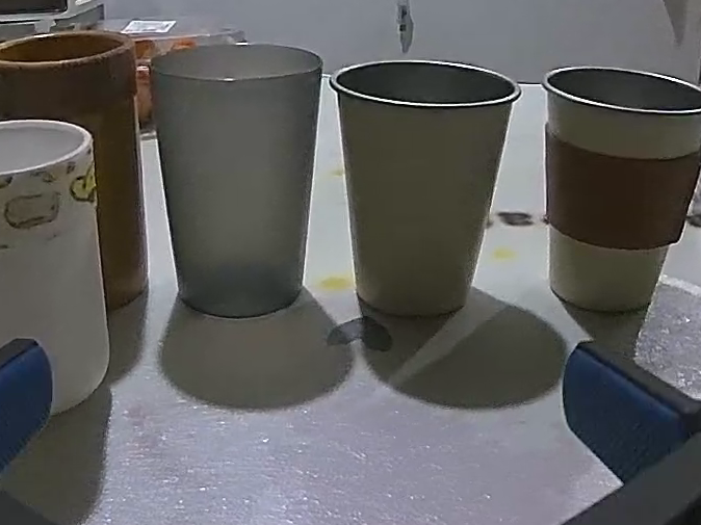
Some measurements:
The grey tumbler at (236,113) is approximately 6.5 cm in width.
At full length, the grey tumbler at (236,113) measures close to 12.9 cm.
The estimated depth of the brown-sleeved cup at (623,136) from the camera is 31.3 cm.
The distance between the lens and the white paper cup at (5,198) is 23.3 cm.
